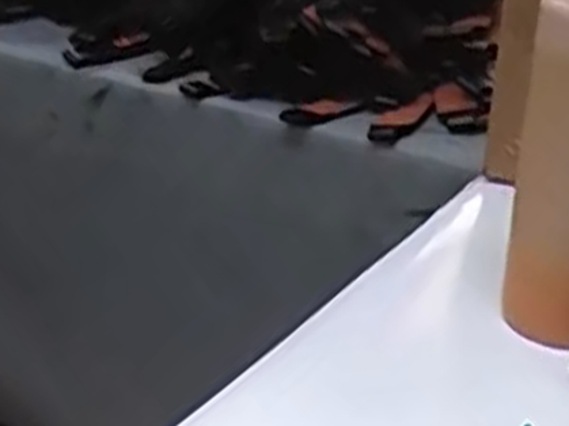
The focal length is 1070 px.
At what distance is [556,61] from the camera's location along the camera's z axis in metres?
0.50

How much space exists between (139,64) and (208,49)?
6.9cm

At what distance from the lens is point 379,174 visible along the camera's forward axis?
82.0 centimetres

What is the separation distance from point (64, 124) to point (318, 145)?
29.0cm

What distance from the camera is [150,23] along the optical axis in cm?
99.5

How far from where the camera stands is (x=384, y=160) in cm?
80.6

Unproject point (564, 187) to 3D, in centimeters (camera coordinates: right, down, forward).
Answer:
(13.5, -1.2, 52.0)

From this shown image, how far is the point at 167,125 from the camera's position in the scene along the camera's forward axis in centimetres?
92.0

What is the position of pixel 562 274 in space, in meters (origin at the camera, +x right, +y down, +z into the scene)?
(0.138, 0.031, 0.536)

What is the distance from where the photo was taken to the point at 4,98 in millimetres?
1037

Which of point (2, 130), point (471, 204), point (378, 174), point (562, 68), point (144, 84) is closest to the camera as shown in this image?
point (562, 68)

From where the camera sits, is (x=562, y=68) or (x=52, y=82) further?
(x=52, y=82)

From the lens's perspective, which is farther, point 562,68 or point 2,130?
point 2,130

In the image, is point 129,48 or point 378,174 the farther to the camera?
point 129,48

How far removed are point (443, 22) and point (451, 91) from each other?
0.09 meters

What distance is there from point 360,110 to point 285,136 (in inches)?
2.52

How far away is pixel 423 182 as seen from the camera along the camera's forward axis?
2.647 ft

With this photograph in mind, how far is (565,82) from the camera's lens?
0.50m

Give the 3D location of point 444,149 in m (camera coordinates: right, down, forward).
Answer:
(0.120, -0.047, 0.802)

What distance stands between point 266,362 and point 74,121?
1.726ft

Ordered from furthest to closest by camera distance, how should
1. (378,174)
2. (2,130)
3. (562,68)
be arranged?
(2,130) > (378,174) > (562,68)

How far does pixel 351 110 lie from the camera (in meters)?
0.83

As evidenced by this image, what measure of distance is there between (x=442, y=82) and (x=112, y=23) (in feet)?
1.06
